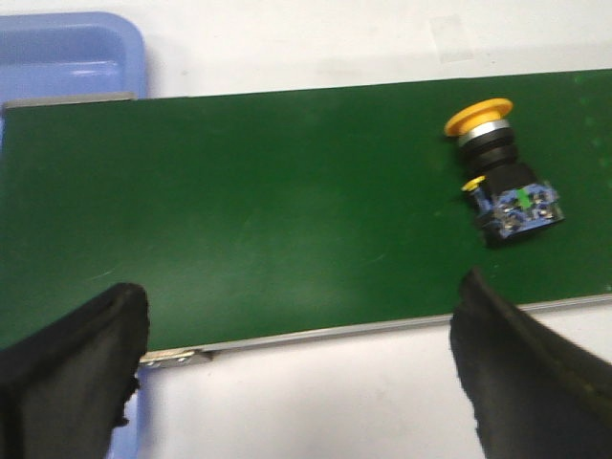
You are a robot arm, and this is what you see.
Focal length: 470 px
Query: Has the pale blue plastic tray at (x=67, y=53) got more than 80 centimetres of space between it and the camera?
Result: No
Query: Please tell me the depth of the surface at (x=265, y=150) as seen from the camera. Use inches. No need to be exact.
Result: Approx. 11 inches
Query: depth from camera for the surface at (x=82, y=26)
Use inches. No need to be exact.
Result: Approx. 14 inches
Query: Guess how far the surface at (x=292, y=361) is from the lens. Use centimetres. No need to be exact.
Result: Approx. 30 centimetres
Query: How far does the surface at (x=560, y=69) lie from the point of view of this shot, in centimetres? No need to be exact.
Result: Approx. 40 centimetres
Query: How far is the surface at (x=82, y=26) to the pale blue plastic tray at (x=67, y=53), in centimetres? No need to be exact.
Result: Approx. 3 centimetres
